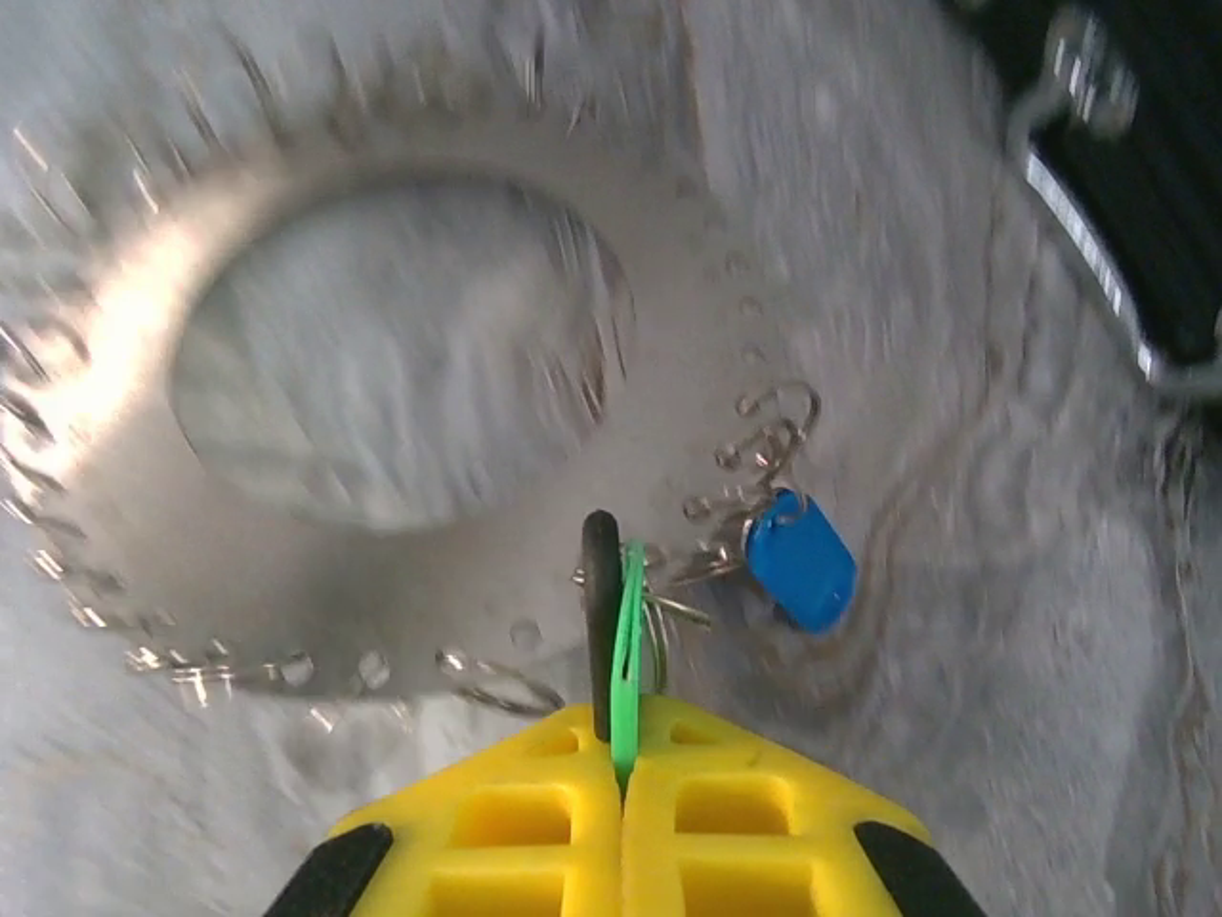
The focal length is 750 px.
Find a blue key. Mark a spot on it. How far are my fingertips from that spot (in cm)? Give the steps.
Where the fingertips would meet: pixel (622, 741), depth ≈ 9.3 cm
Blue key: pixel (799, 558), depth ≈ 18.0 cm
Forward = object depth - fingertip depth = 18.0 - 9.3 = 8.7 cm
Right of the fingertips ≈ 4.4 cm
Down from the fingertips ≈ -1.1 cm
Distance = sqrt(forward^2 + right^2 + down^2) = sqrt(8.7^2 + 4.4^2 + (-1.1)^2) = 9.8 cm
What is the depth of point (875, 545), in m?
0.197
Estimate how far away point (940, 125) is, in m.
0.232
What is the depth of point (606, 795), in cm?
6.9
